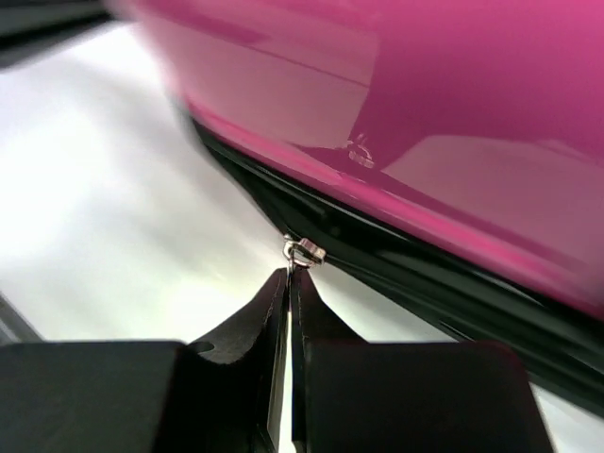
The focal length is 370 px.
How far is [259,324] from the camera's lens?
91 millimetres

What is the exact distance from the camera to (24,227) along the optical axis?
28.7 centimetres

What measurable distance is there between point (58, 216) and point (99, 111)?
8.8cm

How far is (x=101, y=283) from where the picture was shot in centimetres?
26.7

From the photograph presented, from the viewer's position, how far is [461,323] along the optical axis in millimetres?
211

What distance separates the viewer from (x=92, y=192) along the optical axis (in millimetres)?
281

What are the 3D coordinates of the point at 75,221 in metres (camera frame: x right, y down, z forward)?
(-0.172, -0.006, 0.279)

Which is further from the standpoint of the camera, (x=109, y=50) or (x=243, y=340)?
(x=109, y=50)

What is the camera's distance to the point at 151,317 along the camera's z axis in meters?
0.255

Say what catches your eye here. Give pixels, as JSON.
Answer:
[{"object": "pink shell", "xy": [453, 94]}]

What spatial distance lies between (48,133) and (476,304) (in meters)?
0.337

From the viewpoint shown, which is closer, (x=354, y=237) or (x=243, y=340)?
(x=243, y=340)

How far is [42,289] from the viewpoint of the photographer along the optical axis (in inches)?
10.83

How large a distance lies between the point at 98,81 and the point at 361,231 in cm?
24.3

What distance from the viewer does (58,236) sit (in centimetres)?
28.0

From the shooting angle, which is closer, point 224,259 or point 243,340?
point 243,340

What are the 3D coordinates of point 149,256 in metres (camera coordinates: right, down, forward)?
(-0.109, 0.019, 0.263)

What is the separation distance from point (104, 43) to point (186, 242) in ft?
0.608
